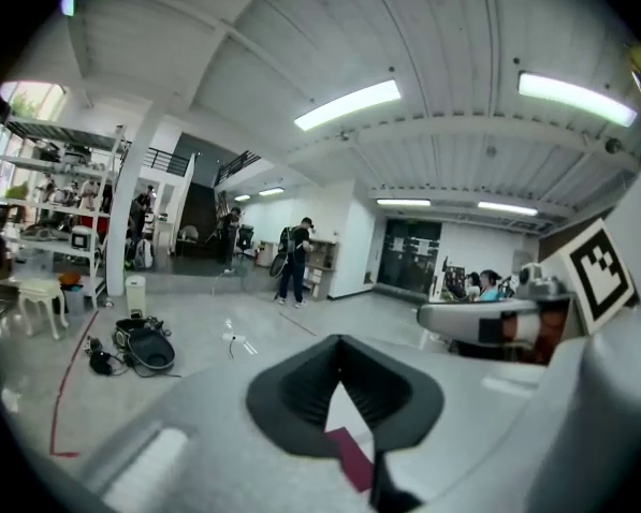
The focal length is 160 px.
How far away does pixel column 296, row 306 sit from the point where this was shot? Approx. 9.1 feet.
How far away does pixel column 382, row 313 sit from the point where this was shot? Approx. 10.5 feet.
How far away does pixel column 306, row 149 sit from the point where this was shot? Approx. 8.7 feet.
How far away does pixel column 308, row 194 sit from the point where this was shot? Approx. 13.9 feet.
